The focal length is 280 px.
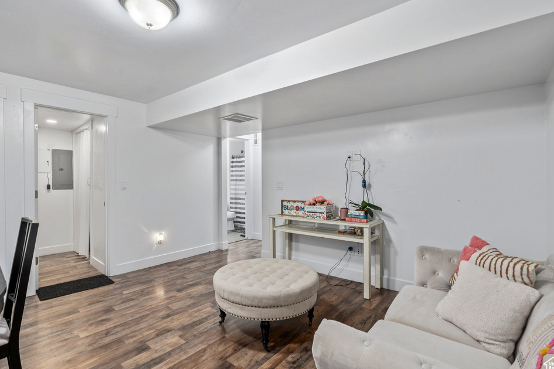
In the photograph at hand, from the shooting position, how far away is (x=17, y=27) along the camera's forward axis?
1941 mm

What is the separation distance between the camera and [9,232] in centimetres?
280

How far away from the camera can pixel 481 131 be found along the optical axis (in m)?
2.68

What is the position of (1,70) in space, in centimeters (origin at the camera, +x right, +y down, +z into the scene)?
(-278, -115, 269)

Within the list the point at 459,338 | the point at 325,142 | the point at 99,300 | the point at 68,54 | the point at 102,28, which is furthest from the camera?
the point at 325,142

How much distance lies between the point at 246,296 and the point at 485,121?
2684 mm

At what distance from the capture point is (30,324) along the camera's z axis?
2.34 m

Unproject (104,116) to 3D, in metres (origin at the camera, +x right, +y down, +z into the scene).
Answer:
(-2.26, -0.89, 3.54)

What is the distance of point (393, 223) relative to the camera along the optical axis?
10.5ft

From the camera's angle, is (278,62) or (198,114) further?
(198,114)

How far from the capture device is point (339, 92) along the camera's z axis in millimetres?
2541

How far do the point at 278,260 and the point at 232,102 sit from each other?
165cm

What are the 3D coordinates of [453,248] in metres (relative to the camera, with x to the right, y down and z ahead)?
(1.81, 0.66, 2.89)

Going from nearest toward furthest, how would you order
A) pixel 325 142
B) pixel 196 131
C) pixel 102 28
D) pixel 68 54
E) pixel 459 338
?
pixel 459 338 < pixel 102 28 < pixel 68 54 < pixel 325 142 < pixel 196 131

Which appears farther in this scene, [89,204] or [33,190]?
[89,204]

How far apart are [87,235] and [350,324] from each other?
4272 millimetres

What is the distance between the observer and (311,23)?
1.98 m

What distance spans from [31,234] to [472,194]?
3505 millimetres

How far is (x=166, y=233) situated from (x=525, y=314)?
4.06m

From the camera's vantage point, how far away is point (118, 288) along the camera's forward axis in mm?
3165

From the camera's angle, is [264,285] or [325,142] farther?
[325,142]

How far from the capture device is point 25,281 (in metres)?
1.42

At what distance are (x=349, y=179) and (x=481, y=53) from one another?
6.32 ft
